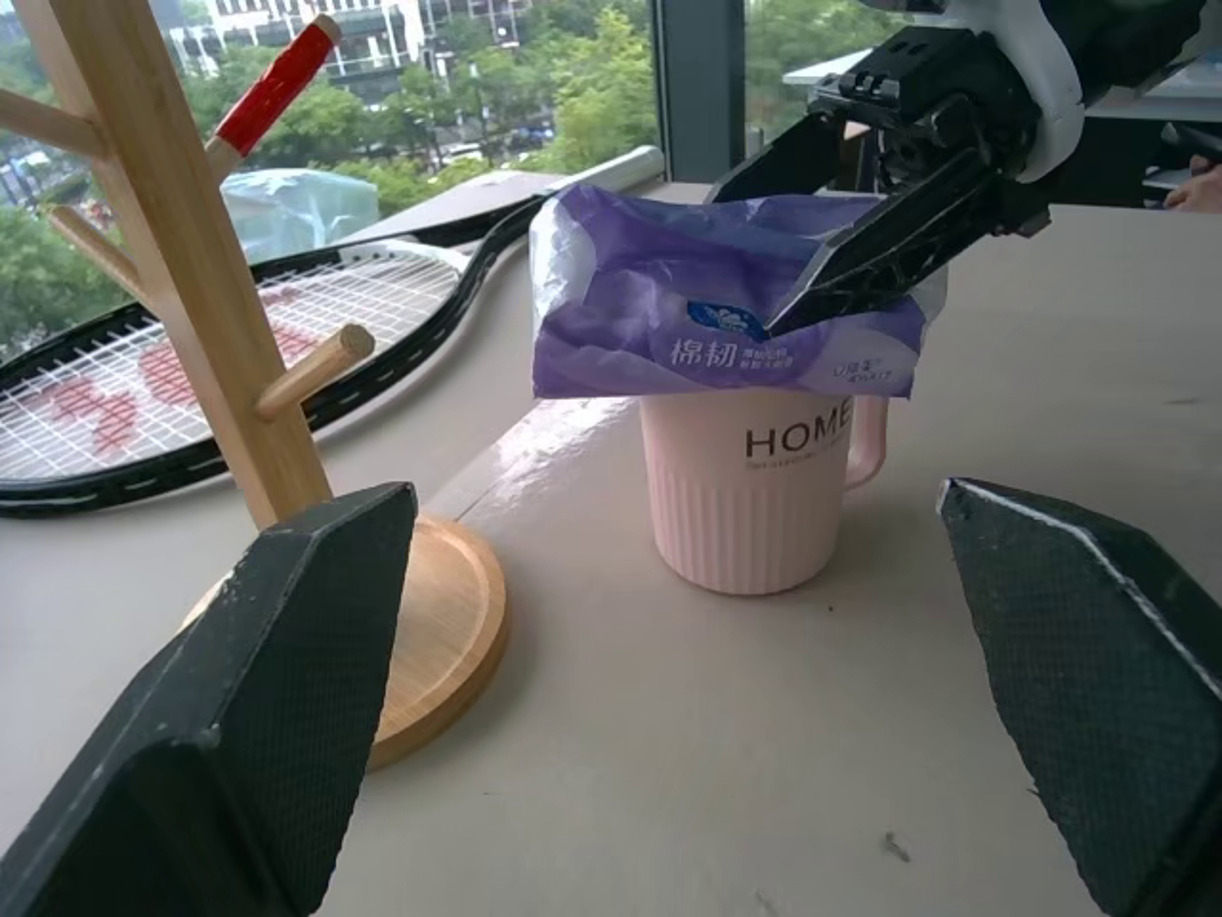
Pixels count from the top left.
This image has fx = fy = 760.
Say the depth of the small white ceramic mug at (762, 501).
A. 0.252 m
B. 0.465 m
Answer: A
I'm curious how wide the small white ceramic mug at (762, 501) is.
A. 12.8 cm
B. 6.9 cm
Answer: B
